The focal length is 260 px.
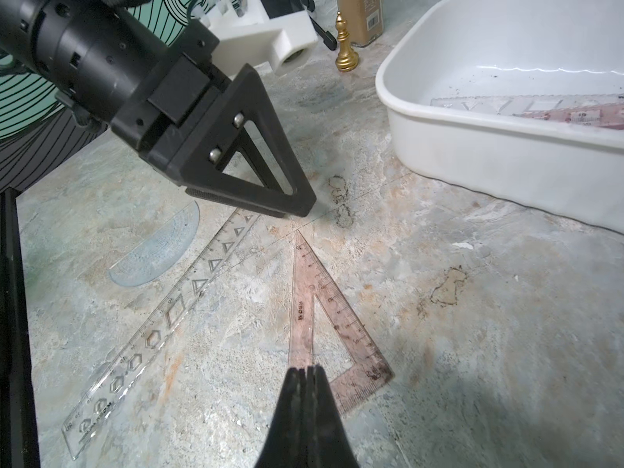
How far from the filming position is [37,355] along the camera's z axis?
0.224 m

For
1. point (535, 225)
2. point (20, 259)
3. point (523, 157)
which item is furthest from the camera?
point (20, 259)

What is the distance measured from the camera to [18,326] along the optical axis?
0.822 feet

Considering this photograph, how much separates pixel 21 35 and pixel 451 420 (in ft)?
0.881

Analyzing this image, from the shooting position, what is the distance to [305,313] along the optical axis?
0.174 meters

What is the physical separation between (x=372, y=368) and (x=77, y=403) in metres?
0.215

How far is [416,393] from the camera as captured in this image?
5.41 inches

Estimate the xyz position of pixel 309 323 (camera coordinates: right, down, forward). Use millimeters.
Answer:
(-2, 53, 169)

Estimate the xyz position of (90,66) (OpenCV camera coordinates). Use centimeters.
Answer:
(-11.1, -7.8, 12.5)

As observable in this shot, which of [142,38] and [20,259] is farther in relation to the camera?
[20,259]

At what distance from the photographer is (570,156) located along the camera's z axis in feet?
0.424

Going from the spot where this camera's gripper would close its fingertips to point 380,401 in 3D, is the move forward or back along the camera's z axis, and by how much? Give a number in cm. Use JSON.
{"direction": "forward", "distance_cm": 4.4}

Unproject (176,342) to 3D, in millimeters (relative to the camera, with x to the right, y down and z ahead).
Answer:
(-101, 75, 193)

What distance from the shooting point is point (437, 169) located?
18.8cm

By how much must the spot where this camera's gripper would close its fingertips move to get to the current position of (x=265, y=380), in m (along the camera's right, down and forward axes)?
(-0.025, 0.033, 0.063)

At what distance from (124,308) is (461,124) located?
0.287 meters

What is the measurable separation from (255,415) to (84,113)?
0.184 m

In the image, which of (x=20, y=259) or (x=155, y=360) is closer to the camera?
(x=155, y=360)

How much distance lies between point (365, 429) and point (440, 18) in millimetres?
292

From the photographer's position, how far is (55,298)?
25.8 cm

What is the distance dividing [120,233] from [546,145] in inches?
14.50

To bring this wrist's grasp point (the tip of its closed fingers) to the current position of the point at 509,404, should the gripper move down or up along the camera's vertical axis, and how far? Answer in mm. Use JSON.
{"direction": "down", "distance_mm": 24}

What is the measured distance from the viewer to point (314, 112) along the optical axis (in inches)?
11.35

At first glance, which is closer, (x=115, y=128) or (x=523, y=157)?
(x=115, y=128)

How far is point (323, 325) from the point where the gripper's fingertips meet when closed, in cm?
7.2

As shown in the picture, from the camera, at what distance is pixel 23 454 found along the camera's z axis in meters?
0.179

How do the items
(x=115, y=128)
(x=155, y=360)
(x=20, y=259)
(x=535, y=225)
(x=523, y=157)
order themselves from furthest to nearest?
(x=20, y=259)
(x=155, y=360)
(x=535, y=225)
(x=523, y=157)
(x=115, y=128)
